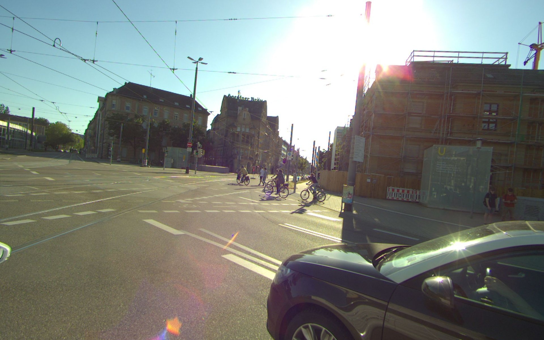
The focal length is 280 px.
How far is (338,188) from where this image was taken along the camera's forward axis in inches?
1062

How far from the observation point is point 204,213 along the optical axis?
8.73 meters

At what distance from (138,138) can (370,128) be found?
52778 millimetres

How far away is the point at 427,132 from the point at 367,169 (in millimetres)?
6637

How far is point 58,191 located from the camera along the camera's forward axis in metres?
9.88

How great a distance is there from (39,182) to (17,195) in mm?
4461

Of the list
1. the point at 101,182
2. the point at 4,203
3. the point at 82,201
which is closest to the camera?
the point at 4,203

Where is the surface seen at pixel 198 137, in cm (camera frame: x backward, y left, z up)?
(-6903, 1853, 953)

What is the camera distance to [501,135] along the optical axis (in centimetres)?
2528

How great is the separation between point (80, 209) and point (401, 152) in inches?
1057

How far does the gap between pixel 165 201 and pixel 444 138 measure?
81.4ft

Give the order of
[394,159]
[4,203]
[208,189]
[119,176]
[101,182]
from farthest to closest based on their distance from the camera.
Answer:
1. [394,159]
2. [119,176]
3. [208,189]
4. [101,182]
5. [4,203]

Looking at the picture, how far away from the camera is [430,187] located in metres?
19.0

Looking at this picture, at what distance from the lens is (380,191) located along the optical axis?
24.2m

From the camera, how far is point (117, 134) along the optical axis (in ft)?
203

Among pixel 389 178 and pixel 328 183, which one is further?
pixel 328 183

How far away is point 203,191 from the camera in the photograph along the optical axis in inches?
600

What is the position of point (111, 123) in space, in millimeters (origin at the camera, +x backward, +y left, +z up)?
(-59767, 34598, 11182)

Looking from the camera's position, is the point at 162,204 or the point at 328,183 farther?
the point at 328,183

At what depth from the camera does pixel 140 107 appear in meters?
70.6

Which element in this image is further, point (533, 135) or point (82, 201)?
point (533, 135)

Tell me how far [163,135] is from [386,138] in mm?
61772

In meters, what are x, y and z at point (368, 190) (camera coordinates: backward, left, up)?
(-24.41, -8.31, -1.07)
